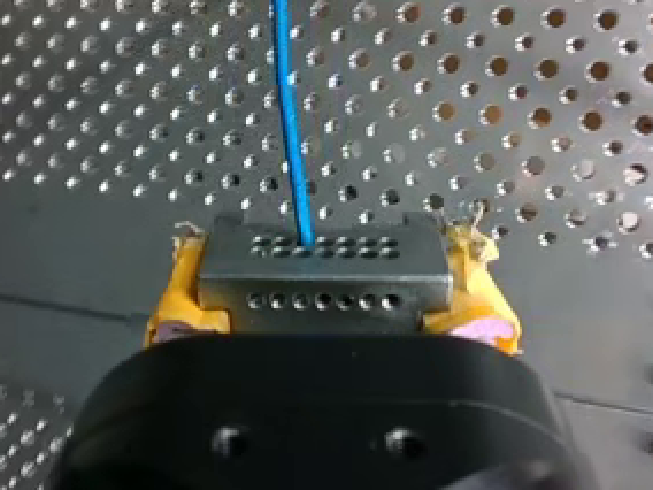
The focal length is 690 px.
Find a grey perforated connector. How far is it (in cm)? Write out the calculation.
Position in the image: (320, 284)
Edges: (201, 273), (449, 273)
Apparent size = 449 - 201 = 248 px
Actual size ≈ 4.2 cm
Depth = focal length × actual size / apparent size = 690 × 4.2 / 248 = 11.7 cm
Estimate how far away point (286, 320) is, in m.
0.119
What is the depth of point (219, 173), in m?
0.338
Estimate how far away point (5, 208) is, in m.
0.380
